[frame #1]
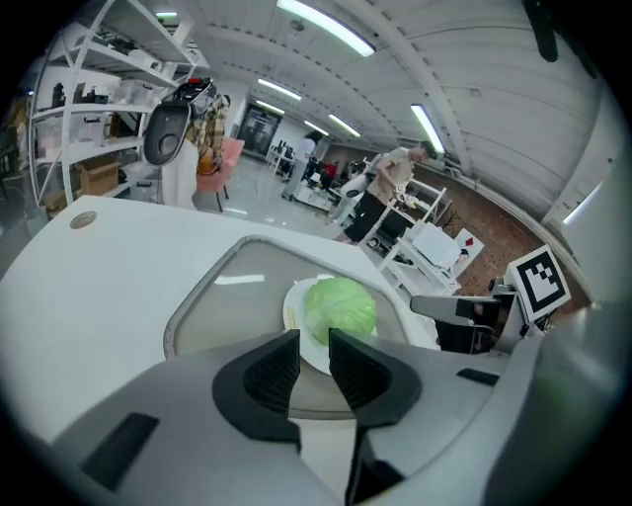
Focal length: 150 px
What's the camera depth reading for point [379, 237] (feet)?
10.6 ft, roughly.
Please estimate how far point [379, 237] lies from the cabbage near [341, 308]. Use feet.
It's about 11.2 ft.
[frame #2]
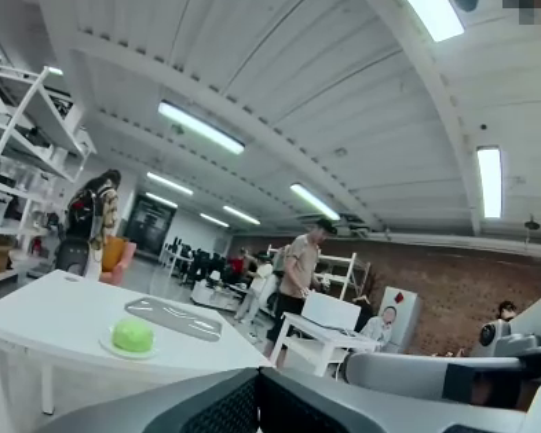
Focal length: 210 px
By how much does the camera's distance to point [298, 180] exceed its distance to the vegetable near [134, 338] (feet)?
About 11.9 ft.
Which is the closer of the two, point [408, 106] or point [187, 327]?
Point [187, 327] is in front.
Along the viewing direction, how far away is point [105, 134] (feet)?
I'd say 12.6 ft.
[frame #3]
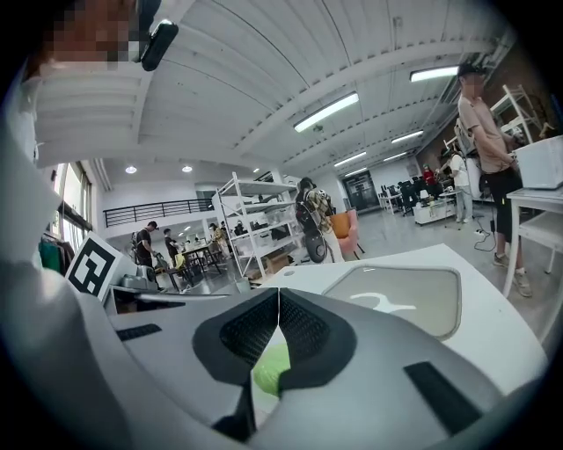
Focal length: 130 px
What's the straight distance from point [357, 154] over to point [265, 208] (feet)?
approx 12.7 ft
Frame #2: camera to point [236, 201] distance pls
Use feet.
Approximately 19.6 ft.
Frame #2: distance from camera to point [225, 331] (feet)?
Somewhere near 2.5 ft.
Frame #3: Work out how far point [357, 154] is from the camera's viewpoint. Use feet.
13.1 ft.
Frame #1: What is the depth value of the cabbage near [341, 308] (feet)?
Somewhere near 0.5 ft.
